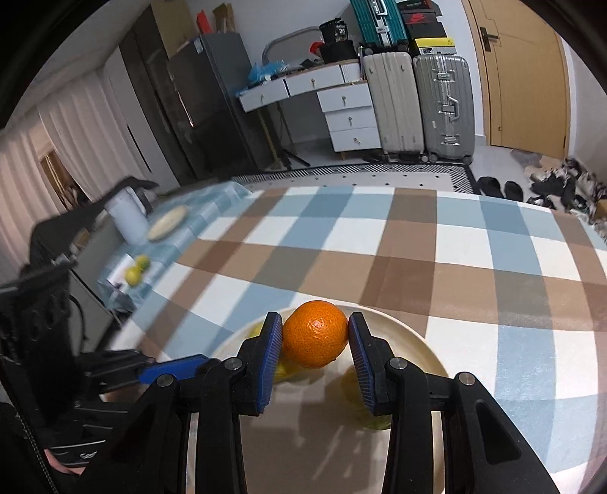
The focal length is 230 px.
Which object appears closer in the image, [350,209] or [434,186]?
[350,209]

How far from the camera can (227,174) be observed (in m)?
2.064

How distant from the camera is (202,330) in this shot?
0.234m

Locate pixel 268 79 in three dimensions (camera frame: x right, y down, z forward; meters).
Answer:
(-0.341, -1.368, 1.314)

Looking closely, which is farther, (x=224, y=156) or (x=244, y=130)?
(x=224, y=156)

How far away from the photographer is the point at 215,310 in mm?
252

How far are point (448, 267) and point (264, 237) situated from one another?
0.794 ft

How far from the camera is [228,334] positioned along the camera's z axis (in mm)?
223

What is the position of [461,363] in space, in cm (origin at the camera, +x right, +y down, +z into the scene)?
(11.1, 7.6, 13.9)

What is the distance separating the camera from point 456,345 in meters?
0.150

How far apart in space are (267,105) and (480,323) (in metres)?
2.213

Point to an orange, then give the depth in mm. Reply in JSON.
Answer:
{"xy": [315, 334], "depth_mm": 114}

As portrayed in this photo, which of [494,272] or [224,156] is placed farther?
[224,156]

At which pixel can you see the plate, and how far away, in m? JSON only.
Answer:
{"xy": [413, 342], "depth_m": 0.143}

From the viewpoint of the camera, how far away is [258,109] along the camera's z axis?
1597mm

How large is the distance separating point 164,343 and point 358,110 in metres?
1.568

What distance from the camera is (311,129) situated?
6.238ft

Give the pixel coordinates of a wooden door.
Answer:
[523,76]

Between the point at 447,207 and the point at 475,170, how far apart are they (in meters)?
1.324

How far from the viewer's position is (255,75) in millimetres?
1382
